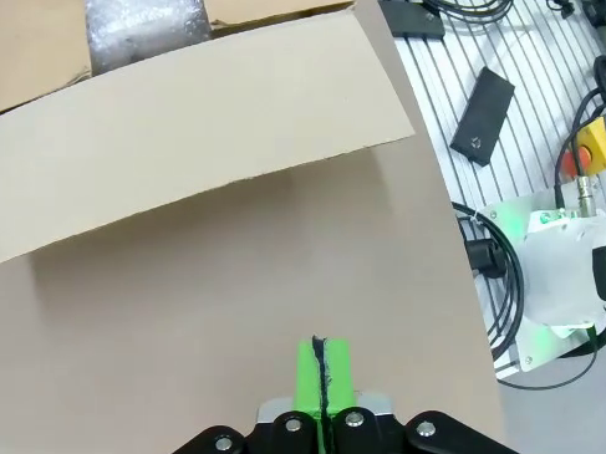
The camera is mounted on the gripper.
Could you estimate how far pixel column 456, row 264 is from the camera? 42.8 cm
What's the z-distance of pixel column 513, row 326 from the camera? 52.3 cm
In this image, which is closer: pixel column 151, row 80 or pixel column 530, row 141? pixel column 151, row 80
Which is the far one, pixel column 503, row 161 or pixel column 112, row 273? pixel column 503, row 161
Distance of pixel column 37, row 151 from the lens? 29.4 cm
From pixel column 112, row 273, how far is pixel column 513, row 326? 47.2 cm
